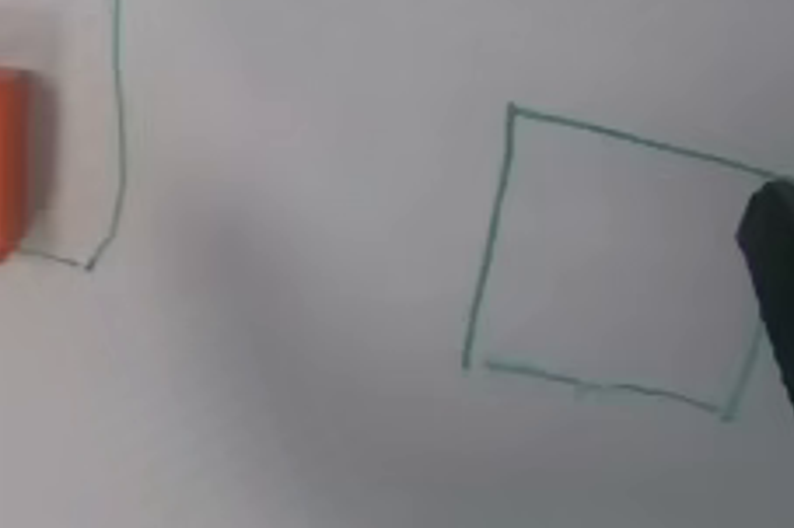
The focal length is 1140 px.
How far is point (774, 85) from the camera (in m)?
0.183
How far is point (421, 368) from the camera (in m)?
0.199
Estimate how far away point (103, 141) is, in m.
0.189
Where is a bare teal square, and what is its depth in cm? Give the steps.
Position in the image: (617, 260)
Opposite edges: (601, 388), (650, 141)
Apparent span = sqrt((650 - 601)^2 + (388 - 141)^2) = 252 px
Real span ≈ 4.4 cm
Depth = focal length * real span / apparent span = 1140 * 4.4 / 252 = 19.9 cm
